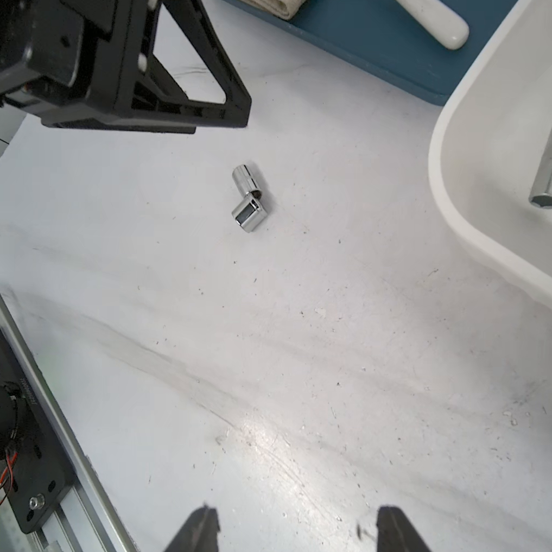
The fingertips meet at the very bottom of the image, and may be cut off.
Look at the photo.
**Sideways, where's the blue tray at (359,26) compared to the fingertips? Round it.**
4 cm right

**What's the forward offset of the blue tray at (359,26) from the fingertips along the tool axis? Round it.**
approximately 28 cm

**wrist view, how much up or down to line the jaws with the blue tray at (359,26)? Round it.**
15 cm up

